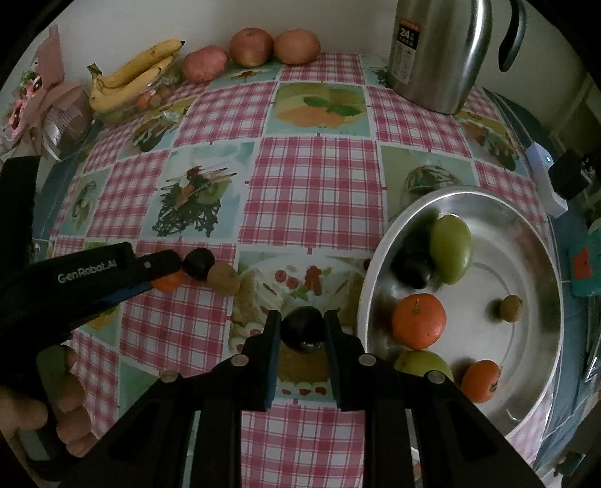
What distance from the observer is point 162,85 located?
0.252m

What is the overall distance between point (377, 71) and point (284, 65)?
0.150m

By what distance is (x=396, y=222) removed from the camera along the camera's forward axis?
0.150 m

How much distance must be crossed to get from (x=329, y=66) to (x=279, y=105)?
0.138 meters

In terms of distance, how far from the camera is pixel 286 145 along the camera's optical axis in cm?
21.7

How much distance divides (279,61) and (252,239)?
13.09 inches

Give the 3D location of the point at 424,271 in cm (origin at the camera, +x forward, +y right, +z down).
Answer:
(15.1, 9.1, 1.0)

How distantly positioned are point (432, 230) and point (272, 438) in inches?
8.16

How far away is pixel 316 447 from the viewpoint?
135 millimetres

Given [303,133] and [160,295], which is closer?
[160,295]

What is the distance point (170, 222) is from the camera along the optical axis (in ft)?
0.671

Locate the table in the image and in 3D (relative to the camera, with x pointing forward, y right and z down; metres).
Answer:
(312, 180), at (0.201, 0.012, -0.070)

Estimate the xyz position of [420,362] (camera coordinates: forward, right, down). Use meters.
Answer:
(0.123, 0.078, 0.067)

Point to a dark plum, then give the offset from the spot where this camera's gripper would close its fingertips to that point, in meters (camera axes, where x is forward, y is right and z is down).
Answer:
[302, 330], offset (-0.014, 0.001, 0.001)

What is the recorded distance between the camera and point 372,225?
0.185 metres

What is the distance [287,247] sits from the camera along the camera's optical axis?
186 mm

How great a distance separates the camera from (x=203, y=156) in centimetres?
22.5

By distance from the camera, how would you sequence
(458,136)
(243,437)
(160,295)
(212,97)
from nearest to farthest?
(243,437)
(160,295)
(458,136)
(212,97)

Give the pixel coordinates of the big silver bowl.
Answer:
(526, 398)

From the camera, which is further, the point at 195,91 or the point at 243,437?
the point at 195,91
